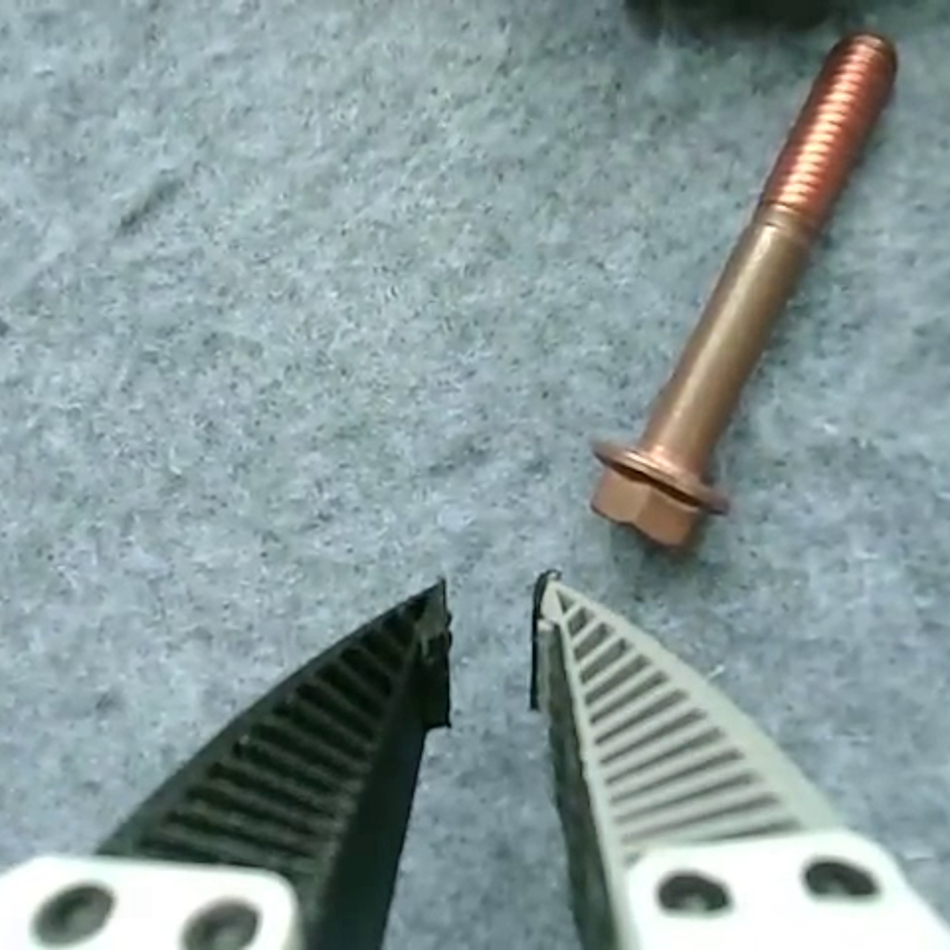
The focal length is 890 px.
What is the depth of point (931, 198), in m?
0.123
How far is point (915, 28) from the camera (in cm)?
12.4
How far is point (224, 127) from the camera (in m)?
0.155
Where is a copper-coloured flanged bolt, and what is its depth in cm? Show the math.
Position in the image: (733, 327)
Edges: (639, 529), (829, 53)
Span in the image = √((829 − 639)² + (529 − 53)²) = 513 px
Physical span ≈ 7.2 cm
Distance = focal length × physical span ÷ span in the image = 890 × 7.2 ÷ 513 = 12.5 cm
